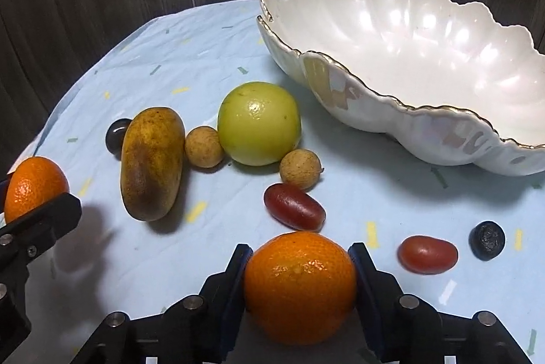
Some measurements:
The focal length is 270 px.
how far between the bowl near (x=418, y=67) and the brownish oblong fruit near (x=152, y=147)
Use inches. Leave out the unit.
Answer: 9.5
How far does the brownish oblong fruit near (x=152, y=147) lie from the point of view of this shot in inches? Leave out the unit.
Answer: 4.6
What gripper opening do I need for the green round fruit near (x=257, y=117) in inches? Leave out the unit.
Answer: 1.8
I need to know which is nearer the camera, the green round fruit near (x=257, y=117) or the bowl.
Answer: green round fruit
